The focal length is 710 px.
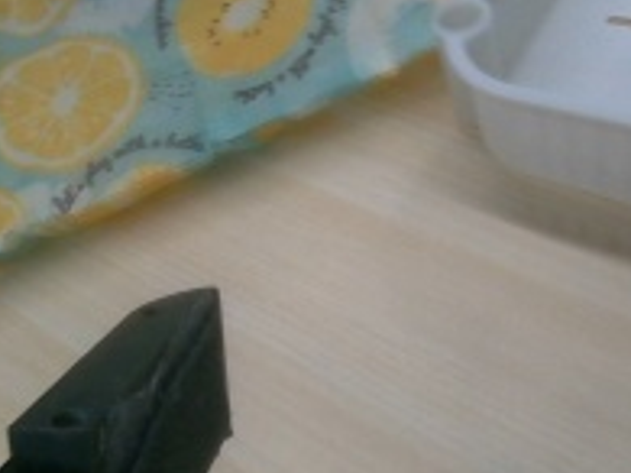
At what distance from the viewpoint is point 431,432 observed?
0.17 metres

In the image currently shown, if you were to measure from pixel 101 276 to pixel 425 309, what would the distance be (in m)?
0.11

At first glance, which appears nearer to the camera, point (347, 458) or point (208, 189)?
point (347, 458)

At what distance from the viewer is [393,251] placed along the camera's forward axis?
0.664ft

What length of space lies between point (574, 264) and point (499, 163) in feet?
0.12

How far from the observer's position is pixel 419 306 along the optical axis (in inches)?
7.47

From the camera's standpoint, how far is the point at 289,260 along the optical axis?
0.697ft

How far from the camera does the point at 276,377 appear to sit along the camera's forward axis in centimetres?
19.2

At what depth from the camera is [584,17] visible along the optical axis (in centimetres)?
22.8

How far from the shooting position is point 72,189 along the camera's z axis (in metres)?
0.25

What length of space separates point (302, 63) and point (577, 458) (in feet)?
0.48

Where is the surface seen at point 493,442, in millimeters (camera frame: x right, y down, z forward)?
(43, 49, 163)

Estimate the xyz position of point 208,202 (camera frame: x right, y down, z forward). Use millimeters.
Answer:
(-34, -11, 237)

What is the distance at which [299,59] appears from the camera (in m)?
0.23

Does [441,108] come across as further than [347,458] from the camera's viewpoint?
Yes

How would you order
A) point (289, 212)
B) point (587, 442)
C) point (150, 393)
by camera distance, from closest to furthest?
1. point (150, 393)
2. point (587, 442)
3. point (289, 212)

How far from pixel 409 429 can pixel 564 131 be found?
8.3 cm

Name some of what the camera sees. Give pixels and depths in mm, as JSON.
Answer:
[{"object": "table", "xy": [409, 426], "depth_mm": 172}]
